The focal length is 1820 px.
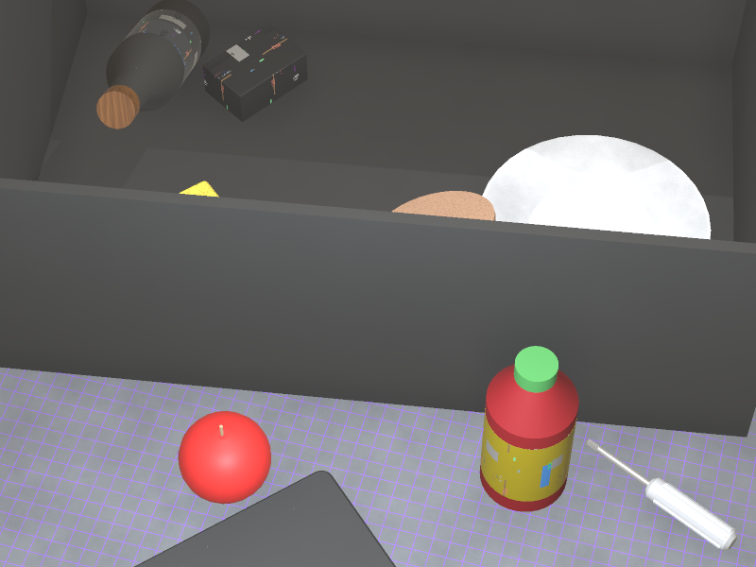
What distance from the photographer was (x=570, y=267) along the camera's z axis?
124.1cm

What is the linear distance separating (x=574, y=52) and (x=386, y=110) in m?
0.181

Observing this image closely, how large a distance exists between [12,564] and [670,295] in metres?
0.508

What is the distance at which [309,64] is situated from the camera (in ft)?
5.295

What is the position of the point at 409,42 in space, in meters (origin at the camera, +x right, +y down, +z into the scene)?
(0.028, -0.217, 1.631)

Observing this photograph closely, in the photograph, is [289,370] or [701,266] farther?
[289,370]

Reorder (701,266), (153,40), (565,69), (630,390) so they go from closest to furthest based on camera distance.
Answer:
(701,266)
(630,390)
(153,40)
(565,69)

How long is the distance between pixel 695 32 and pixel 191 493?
609 millimetres

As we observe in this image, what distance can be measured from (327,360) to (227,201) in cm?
18.2

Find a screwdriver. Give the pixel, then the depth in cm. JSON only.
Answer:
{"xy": [678, 506], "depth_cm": 132.3}

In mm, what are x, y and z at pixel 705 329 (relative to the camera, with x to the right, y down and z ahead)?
(230, 32, 1278)

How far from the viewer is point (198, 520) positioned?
1.336 m

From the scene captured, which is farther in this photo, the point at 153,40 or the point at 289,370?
the point at 153,40

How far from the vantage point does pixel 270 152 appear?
1551 millimetres

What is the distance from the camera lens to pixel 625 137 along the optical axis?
156.1cm

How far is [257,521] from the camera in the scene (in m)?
1.321

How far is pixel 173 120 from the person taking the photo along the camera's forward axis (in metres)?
1.573

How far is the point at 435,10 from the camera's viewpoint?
63.11 inches
